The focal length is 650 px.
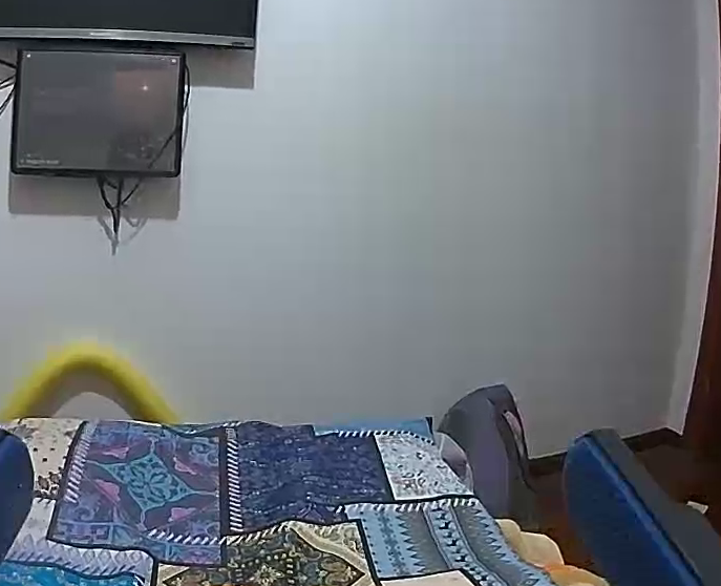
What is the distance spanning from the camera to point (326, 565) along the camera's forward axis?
66.0 cm

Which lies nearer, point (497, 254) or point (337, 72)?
point (337, 72)

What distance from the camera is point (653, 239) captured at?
2119mm

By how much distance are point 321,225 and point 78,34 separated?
763 millimetres

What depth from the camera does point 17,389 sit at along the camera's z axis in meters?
1.419

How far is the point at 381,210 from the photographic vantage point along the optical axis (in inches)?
66.65

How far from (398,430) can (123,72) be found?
38.40 inches

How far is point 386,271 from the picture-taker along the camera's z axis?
1732 mm

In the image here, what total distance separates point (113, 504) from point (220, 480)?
0.158 m

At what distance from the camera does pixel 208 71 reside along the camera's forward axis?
1456 millimetres

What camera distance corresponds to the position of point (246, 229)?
1567mm

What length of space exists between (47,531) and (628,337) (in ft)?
6.582

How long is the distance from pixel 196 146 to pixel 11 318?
0.617m

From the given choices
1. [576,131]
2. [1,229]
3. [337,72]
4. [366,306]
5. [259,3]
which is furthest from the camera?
[576,131]

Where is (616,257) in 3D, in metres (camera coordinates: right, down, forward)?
(0.863, -0.108, 2.056)

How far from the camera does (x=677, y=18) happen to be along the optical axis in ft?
6.605

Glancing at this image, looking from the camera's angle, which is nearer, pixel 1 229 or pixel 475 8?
pixel 1 229

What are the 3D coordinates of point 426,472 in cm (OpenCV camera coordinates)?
(9.1, 24.1, 84.7)

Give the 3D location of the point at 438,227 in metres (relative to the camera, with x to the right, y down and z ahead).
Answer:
(0.215, -0.179, 1.769)

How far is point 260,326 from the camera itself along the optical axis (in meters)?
1.629

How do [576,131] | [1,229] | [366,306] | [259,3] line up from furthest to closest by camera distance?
[576,131] → [366,306] → [259,3] → [1,229]

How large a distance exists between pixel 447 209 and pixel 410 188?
0.423 ft

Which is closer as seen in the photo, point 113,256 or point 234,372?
point 113,256
